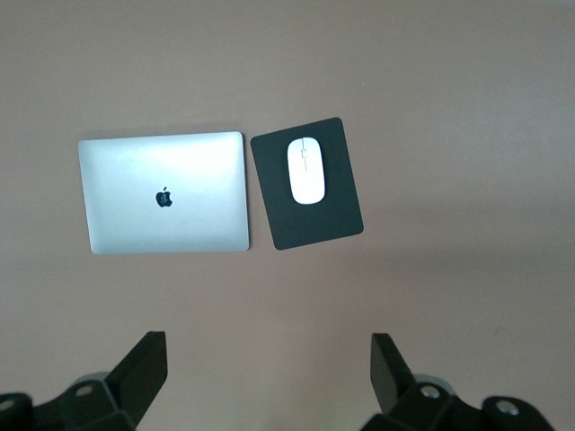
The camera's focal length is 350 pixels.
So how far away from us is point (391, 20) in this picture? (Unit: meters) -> 0.571 m
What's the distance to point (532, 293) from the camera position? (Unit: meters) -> 0.622 m
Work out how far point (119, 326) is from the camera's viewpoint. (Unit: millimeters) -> 680 mm
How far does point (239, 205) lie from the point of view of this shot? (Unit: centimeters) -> 62.1 cm
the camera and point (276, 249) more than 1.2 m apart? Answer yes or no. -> No
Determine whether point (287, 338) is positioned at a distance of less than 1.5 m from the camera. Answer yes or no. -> Yes
